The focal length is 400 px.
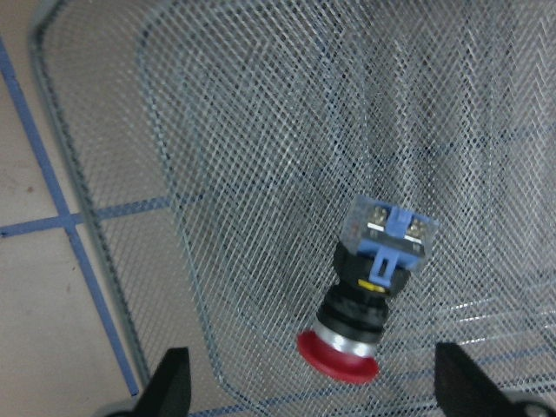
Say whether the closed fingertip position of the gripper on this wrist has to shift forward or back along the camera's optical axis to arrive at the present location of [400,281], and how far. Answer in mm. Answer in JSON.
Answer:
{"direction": "forward", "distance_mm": 67}

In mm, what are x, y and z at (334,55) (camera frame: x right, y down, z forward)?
(39, -112, 294)

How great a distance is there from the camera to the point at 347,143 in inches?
12.49

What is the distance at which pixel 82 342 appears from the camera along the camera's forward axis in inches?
15.40

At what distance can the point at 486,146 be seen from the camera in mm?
321

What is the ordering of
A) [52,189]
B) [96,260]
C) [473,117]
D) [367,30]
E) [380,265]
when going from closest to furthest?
[380,265]
[367,30]
[473,117]
[52,189]
[96,260]

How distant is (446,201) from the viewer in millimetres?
333

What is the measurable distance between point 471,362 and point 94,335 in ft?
1.190

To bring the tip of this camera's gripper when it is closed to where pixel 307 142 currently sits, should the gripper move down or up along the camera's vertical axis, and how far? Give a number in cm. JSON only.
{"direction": "up", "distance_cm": 10.9}

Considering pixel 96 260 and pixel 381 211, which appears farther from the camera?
pixel 96 260

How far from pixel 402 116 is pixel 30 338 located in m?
0.394

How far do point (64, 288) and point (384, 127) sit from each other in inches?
12.42

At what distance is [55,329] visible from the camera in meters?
0.384

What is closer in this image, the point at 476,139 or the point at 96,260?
the point at 476,139

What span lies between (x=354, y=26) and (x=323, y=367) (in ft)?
0.750

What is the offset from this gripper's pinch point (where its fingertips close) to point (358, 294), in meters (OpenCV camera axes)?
(0.033, -0.009, 0.071)

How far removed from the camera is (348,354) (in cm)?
23.1

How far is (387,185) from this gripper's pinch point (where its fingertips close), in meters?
0.200

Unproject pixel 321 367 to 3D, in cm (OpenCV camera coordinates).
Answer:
(2.4, 9.2, 23.3)

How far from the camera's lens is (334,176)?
12.75 inches

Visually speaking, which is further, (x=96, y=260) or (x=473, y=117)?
(x=96, y=260)

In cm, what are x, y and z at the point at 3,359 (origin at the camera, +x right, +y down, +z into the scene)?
(-27.0, 14.8, 39.2)

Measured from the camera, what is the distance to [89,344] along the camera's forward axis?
0.392 meters

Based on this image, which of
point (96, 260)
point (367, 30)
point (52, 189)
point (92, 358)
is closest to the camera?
point (367, 30)

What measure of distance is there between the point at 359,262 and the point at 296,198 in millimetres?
111

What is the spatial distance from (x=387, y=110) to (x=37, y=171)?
286 millimetres

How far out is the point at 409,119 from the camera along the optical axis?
31.3 cm
